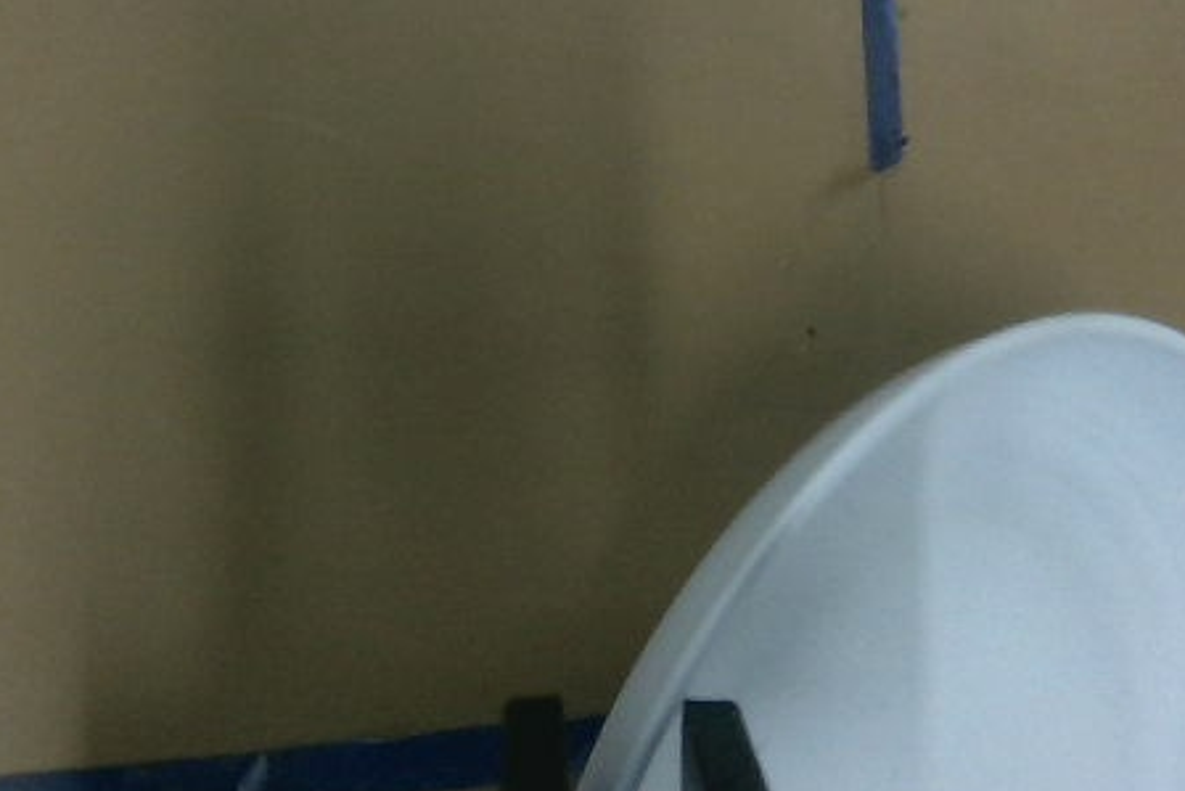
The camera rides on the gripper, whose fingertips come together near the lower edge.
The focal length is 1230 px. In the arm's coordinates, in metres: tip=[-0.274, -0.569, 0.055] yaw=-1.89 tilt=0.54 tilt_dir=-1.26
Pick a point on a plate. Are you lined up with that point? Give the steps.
Plate: pixel (1024, 625)
Going straight down, the gripper lands at: (623, 778)
Error right in the image ≈ 0.113 m
Error up in the image ≈ 0.015 m
Image right, in the arm's axes = (cos(yaw), sin(yaw)) = (cos(-1.89), sin(-1.89)) = (-0.314, -0.949)
Image up, in the arm's axes = (-sin(yaw), cos(yaw)) = (0.949, -0.314)
Move = error right · image right + error up · image up = 0.113 · (-0.314, -0.949) + 0.015 · (0.949, -0.314) = (-0.021, -0.112) m
Goal = tip + move = (-0.274, -0.569) + (-0.021, -0.112) = (-0.295, -0.681) m
Distance to move = √((-0.021)² + (-0.112)²) = 0.114 m
Lined up (within 0.02 m)? 0.114 ≥ 0.02, so no
